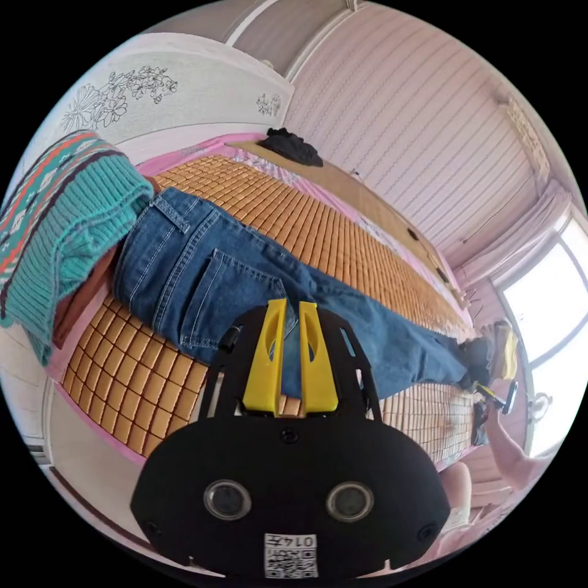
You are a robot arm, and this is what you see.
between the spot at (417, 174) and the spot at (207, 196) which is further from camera The spot at (417, 174)
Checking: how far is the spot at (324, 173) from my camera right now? 1.01 meters
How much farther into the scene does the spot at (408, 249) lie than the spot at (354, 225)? 0.25 meters
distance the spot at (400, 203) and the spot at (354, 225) 1.35 meters
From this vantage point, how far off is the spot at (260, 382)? 0.07 meters
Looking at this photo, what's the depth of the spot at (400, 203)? 1.47 meters
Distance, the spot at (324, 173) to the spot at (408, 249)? 0.77 meters
